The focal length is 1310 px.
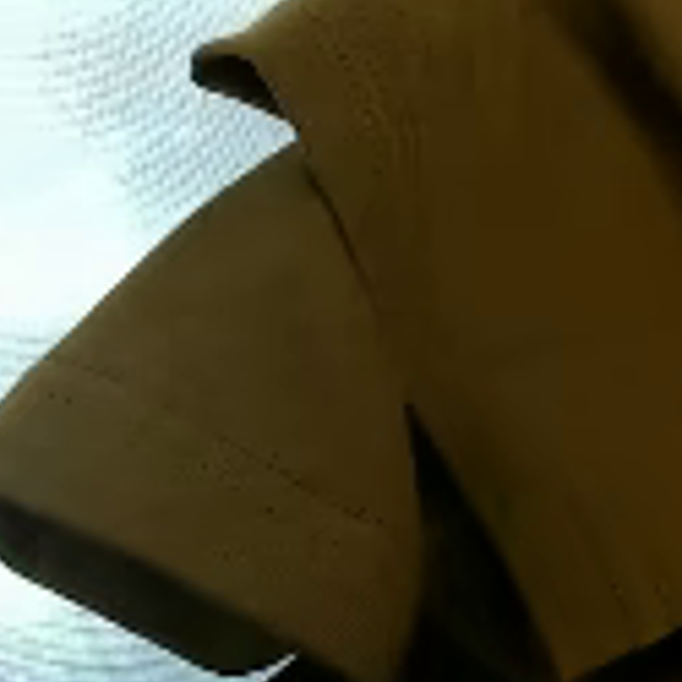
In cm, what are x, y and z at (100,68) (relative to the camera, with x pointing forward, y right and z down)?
(24.6, -4.4, -5.0)

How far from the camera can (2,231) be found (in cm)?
23.6

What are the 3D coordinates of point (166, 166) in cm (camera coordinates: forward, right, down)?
(24.8, -3.3, -3.3)

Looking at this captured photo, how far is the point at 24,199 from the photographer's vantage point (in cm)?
23.8

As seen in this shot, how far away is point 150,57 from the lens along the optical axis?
0.817 ft

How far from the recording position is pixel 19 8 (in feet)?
0.791

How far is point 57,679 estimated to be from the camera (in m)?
0.229

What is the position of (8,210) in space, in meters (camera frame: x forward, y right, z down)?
(0.237, -0.059, -0.023)

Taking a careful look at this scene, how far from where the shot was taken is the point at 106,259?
9.54 inches

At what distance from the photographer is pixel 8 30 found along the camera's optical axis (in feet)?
0.788

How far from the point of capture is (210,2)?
0.253 metres

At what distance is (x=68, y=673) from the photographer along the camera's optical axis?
0.753 ft
